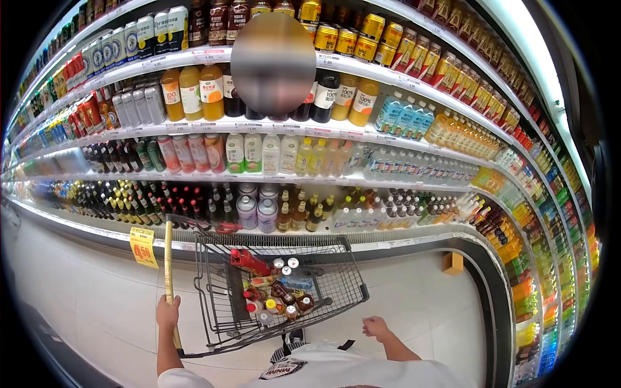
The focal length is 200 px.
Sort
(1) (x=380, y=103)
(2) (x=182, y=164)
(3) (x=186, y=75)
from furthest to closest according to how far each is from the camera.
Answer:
(2) (x=182, y=164), (1) (x=380, y=103), (3) (x=186, y=75)

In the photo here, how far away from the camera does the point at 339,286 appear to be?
3.270ft

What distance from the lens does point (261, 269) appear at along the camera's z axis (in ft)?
3.040

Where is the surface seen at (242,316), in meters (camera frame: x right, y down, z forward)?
(-0.261, 0.529, 0.696)

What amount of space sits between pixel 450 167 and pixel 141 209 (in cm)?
186.4

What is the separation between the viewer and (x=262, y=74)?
55.0 cm

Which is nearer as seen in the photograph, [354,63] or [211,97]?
[354,63]

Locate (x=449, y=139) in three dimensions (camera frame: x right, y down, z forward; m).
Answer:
(0.732, -0.268, 0.771)

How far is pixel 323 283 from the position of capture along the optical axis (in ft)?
3.382

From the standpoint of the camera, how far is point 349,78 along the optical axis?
0.618m

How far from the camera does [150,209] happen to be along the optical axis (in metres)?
0.876

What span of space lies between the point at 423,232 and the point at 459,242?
1.918 ft

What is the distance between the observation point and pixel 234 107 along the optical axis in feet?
2.150

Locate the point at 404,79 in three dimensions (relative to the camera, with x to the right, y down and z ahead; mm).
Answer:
(346, -391, 541)

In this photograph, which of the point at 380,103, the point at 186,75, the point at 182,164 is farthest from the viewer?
the point at 182,164

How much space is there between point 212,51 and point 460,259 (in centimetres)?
229.5

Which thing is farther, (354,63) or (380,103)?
(380,103)

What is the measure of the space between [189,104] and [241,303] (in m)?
0.826

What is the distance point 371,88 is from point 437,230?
1.294 meters

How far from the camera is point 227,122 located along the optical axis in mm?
643

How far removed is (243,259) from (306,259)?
386mm

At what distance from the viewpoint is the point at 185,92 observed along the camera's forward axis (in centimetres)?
53.0

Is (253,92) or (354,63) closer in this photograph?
(354,63)
